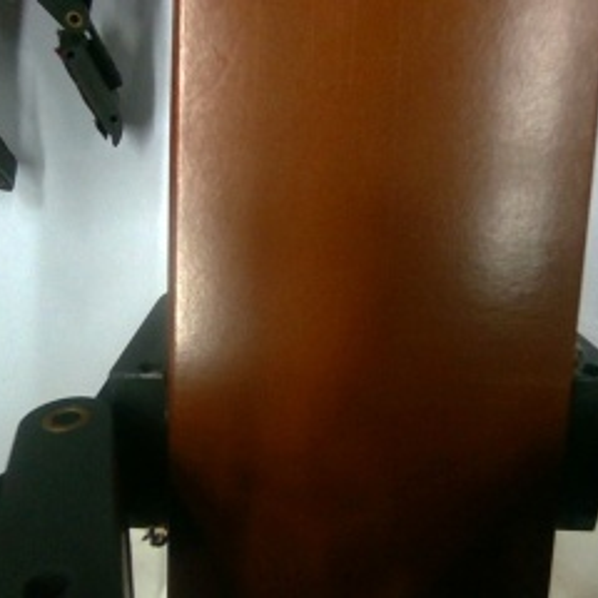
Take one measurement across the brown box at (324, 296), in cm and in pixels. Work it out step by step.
Real size: about 5.1 cm
Edges: (169, 294), (575, 301)
Size in pixels = sqrt((575 - 169)^2 + (301 - 294)^2) = 406 px
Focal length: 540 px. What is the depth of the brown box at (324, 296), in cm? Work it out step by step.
Distance from the camera = focal length * real size / size in pixels = 540 * 5.1 / 406 = 6.8 cm
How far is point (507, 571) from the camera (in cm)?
7.3
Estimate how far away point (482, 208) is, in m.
0.066
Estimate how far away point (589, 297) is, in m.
0.251
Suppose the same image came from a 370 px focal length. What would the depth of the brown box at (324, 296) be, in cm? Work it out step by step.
Distance from the camera = focal length * real size / size in pixels = 370 * 5.1 / 406 = 4.6 cm
